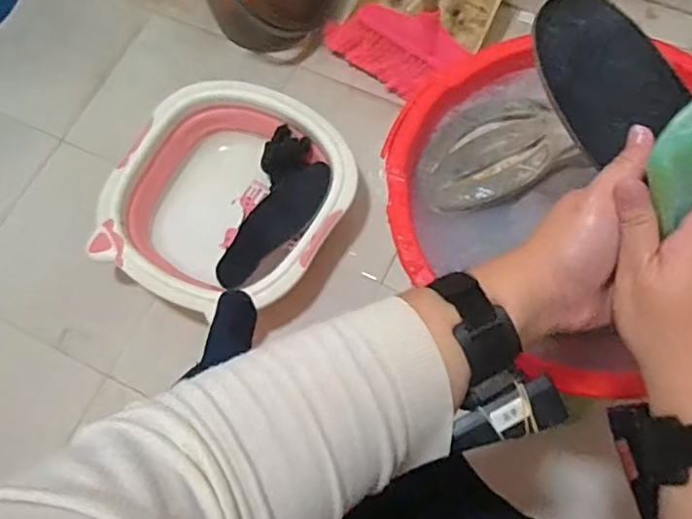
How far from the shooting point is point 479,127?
0.587 metres

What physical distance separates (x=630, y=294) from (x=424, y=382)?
0.125m

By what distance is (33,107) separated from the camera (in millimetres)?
1137

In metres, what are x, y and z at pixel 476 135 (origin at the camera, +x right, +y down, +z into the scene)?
(0.129, -0.123, 0.586)

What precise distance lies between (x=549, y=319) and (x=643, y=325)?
0.051 metres

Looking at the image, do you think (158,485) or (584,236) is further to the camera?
(584,236)

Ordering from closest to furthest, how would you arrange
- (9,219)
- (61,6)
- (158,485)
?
(158,485), (9,219), (61,6)

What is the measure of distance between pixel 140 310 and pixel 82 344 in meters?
0.111

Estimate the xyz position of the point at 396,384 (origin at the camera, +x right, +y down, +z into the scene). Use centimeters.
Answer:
(2.8, 6.9, 32.5)

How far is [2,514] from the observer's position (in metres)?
0.220

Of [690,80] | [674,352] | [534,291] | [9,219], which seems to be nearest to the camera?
[674,352]

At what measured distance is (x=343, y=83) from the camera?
1065 mm

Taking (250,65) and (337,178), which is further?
(250,65)

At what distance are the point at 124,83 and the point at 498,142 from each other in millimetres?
754

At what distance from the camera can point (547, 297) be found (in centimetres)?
34.7

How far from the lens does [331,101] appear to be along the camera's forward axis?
1082 millimetres

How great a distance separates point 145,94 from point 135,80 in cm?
2.9

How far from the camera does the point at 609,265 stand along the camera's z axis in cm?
34.2

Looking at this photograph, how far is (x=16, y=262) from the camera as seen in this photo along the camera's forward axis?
1000 mm

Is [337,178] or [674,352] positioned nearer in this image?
[674,352]

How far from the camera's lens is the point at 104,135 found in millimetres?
1051

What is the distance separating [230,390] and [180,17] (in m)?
0.912

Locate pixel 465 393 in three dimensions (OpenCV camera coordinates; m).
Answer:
(0.069, 0.078, 0.344)
